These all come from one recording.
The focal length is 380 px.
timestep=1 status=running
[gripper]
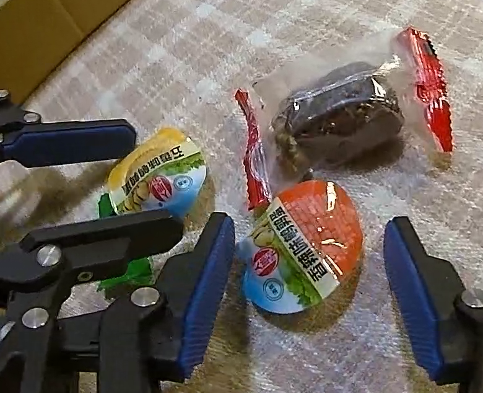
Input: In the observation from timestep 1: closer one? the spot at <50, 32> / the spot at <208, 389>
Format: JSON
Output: {"value": "spot at <208, 389>"}
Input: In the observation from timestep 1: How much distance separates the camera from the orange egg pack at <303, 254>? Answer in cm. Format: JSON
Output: {"value_cm": 11.4}
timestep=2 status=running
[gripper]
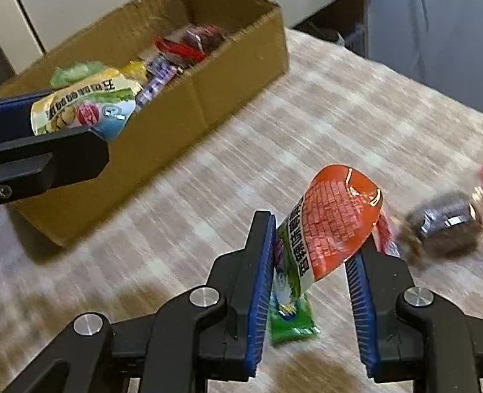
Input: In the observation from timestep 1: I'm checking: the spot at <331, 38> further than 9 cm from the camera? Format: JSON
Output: {"value": true}
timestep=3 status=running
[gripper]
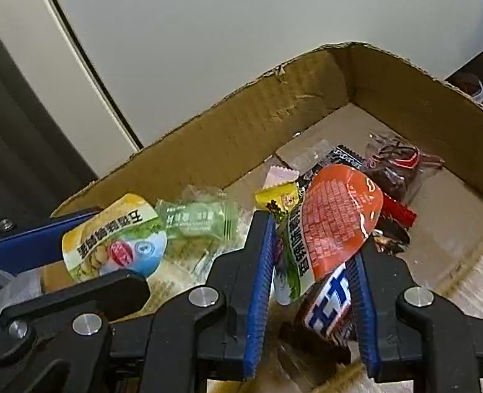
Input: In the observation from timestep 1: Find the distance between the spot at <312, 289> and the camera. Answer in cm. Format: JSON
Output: {"value_cm": 11.2}
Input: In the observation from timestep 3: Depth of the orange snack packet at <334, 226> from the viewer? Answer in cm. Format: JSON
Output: {"value_cm": 10.2}
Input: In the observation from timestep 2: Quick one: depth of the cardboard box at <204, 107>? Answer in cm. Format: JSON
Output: {"value_cm": 28.3}
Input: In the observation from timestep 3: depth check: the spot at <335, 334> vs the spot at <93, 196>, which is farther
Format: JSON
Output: {"value": "spot at <93, 196>"}
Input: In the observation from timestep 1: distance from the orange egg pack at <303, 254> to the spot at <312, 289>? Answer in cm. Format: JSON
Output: {"value_cm": 1.1}
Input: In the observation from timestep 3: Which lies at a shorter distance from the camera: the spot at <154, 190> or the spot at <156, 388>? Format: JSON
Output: {"value": "spot at <156, 388>"}
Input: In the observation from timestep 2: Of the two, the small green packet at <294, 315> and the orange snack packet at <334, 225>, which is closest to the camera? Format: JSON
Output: {"value": "orange snack packet"}
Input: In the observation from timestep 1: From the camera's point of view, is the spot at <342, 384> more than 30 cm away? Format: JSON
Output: {"value": false}
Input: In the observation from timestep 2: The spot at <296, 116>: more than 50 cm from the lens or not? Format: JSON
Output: {"value": false}
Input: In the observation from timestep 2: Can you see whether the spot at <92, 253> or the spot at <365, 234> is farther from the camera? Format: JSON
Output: {"value": "spot at <92, 253>"}
